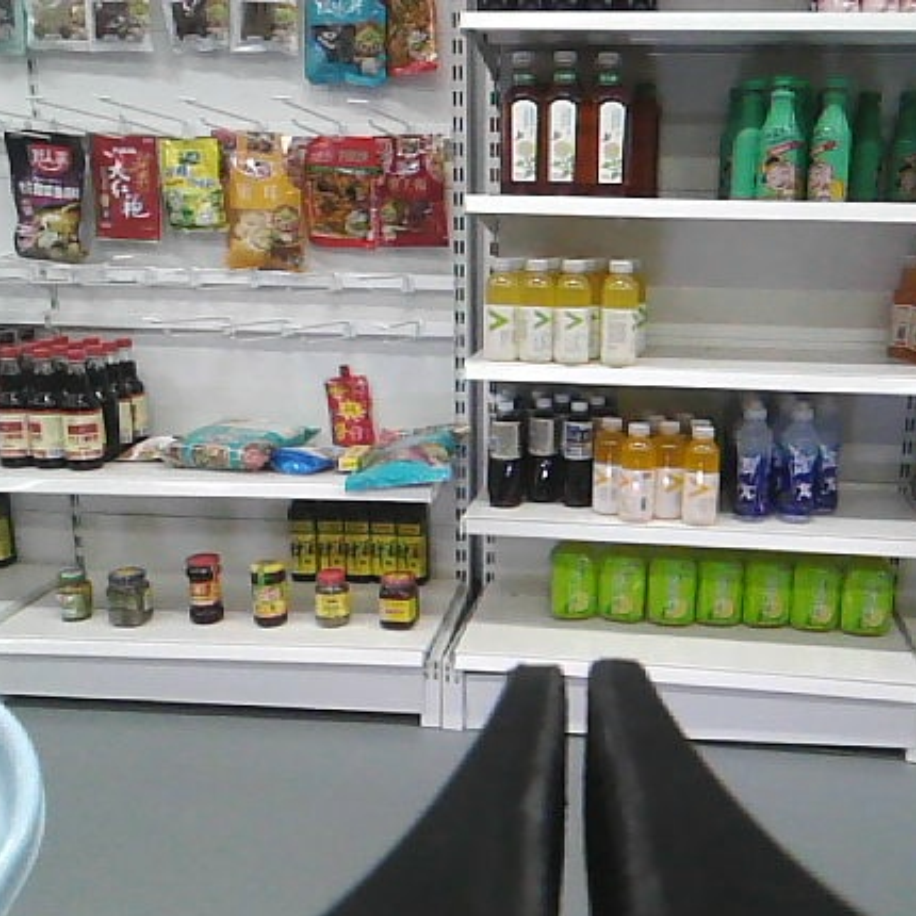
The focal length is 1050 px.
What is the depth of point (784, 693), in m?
1.931
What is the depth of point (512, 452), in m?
2.021
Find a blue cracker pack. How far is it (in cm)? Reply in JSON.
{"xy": [354, 41], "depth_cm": 205.8}
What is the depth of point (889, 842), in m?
1.727
